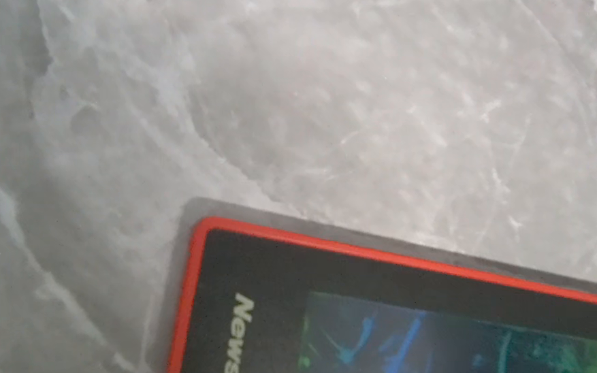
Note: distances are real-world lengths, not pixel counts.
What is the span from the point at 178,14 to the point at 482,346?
0.335ft

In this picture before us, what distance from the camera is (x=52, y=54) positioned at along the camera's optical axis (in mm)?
89

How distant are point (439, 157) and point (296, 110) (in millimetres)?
39

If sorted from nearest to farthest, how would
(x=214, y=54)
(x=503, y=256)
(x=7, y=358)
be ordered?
(x=7, y=358)
(x=214, y=54)
(x=503, y=256)

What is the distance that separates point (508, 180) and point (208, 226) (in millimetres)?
82

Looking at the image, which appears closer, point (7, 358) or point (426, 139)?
point (7, 358)

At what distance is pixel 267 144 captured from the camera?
10.5 cm

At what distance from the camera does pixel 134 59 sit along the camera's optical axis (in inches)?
3.77

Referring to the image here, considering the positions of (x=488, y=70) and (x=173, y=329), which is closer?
(x=173, y=329)

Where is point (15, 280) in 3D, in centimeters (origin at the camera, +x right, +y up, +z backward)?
(-5.6, -1.7, -8.2)

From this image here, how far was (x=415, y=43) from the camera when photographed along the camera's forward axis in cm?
12.3

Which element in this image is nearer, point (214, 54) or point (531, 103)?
point (214, 54)

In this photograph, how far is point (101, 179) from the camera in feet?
0.296

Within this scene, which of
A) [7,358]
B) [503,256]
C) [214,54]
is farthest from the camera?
[503,256]

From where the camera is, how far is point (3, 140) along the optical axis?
0.084 m

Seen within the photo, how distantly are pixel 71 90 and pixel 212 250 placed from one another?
42 mm

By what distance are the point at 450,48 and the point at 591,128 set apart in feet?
0.162

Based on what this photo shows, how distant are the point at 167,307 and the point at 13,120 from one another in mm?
47

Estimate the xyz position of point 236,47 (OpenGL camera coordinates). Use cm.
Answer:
(-1.5, 2.8, -10.5)

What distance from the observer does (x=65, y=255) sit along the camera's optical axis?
86 mm

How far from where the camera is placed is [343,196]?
11.1 cm

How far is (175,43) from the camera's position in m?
0.099

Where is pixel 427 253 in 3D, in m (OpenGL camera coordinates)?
(0.031, -0.016, -0.119)
